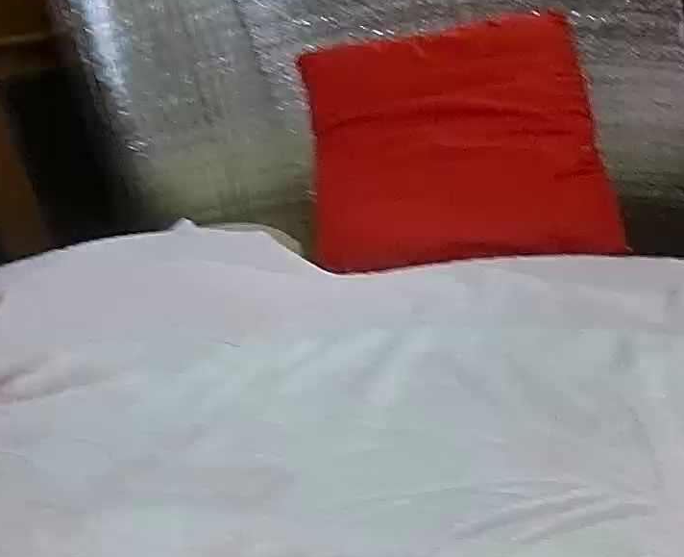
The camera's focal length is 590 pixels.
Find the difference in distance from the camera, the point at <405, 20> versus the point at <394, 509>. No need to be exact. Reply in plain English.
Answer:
566 millimetres farther.
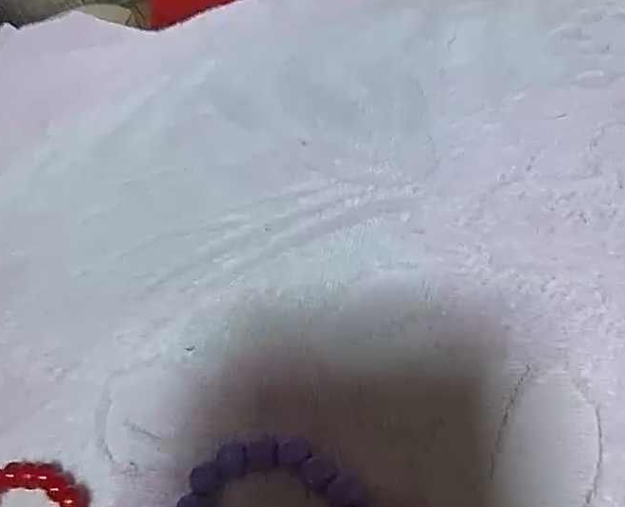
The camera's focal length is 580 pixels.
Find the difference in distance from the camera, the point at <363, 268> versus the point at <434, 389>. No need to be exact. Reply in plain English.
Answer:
39 millimetres farther.
